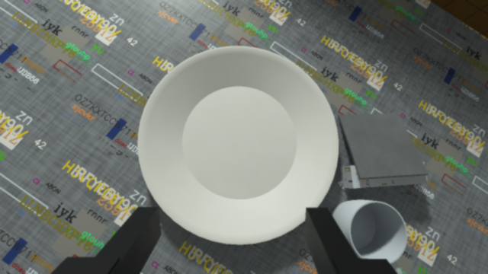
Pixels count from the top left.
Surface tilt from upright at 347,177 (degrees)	0
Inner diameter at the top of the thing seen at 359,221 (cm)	7.1
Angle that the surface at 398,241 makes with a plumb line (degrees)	0
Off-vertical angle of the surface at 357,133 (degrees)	70
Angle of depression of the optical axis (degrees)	78
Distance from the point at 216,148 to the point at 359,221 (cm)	23.0
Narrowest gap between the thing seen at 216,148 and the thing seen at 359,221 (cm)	2.8
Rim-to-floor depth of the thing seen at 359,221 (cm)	5.5
